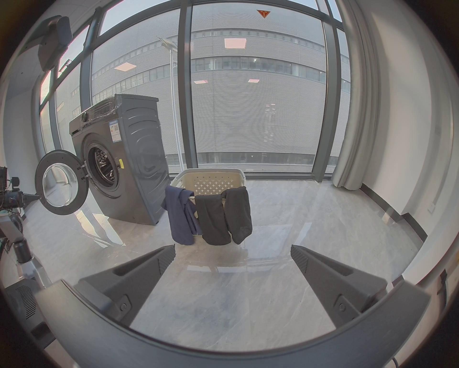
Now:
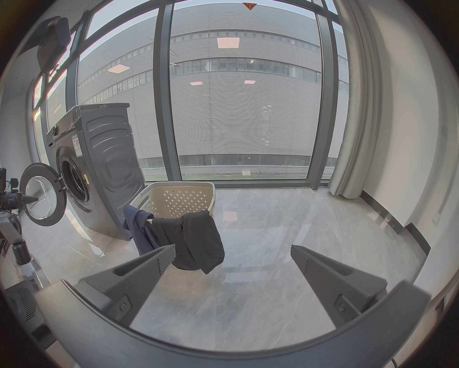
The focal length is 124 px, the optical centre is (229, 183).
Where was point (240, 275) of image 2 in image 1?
[264, 248]
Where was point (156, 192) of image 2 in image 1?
[187, 178]
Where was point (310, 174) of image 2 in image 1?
[314, 168]
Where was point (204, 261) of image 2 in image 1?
[238, 232]
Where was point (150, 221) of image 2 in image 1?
[191, 198]
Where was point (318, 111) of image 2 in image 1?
[322, 111]
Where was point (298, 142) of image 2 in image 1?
[301, 139]
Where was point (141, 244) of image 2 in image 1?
[180, 220]
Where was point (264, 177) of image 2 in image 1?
[274, 170]
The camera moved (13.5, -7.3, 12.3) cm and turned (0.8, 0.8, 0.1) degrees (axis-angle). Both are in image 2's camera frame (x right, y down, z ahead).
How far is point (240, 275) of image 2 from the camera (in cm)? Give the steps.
In image 1: (264, 248)
Lens distortion: too large to triangulate
Depth by eye ≈ 52.6 cm
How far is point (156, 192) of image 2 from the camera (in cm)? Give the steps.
In image 1: (187, 178)
Lens distortion: too large to triangulate
Depth by eye ≈ 64.2 cm
